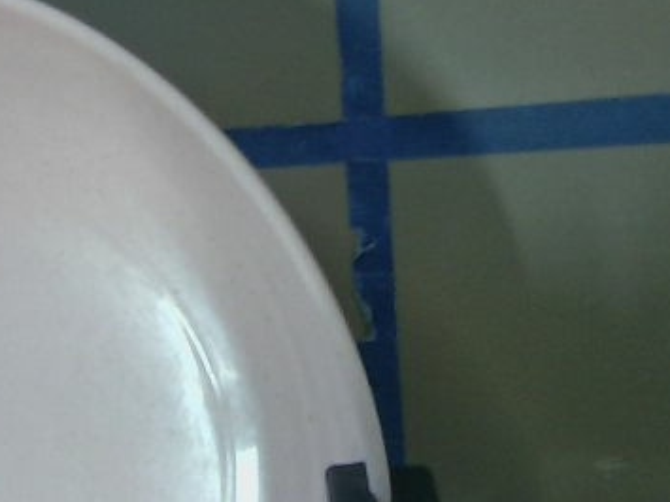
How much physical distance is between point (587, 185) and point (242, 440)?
9.4cm

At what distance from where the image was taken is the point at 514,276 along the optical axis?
0.205 m

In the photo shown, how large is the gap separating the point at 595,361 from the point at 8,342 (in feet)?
0.436

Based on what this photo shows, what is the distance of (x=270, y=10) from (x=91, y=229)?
70 mm

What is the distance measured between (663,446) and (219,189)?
118 millimetres

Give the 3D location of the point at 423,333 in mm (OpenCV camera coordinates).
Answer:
(22, 20, 215)

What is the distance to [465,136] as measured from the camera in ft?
0.664

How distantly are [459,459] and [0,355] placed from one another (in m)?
0.112

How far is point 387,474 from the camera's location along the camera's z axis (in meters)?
0.157

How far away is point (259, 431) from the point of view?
0.182 metres

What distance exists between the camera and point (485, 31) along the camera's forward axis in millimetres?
196

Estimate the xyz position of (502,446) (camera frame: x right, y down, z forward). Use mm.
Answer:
(41, 47, 215)

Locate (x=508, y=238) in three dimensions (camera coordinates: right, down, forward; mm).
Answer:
(40, -3, 204)

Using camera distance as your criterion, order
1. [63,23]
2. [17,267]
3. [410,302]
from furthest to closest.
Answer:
1. [410,302]
2. [17,267]
3. [63,23]

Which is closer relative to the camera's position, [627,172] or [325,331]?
[325,331]

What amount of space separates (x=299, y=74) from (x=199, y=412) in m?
0.083

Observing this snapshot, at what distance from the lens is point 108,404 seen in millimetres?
190

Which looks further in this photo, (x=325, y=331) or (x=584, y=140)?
(x=584, y=140)

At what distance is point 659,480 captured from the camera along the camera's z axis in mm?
206

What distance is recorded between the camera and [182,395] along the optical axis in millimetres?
186

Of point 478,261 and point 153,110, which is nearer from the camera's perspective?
point 153,110

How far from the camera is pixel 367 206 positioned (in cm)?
21.2

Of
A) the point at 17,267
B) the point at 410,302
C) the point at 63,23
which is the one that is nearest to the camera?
the point at 63,23
